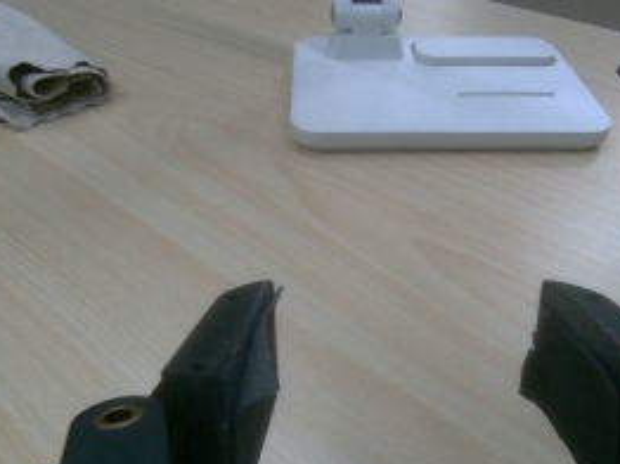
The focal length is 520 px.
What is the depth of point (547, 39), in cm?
40.1
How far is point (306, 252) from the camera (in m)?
0.208
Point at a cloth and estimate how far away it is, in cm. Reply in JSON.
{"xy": [20, 79], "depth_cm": 26.7}
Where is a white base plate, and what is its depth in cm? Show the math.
Position in the image: (462, 93)
Opposite edges: (294, 92), (588, 92)
Size in the image = 588 - 294 = 294 px
Real size ≈ 16.4 cm
Distance from the camera = focal length · real size / size in the image = 520 · 16.4 / 294 = 29.0 cm
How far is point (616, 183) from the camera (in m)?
0.252
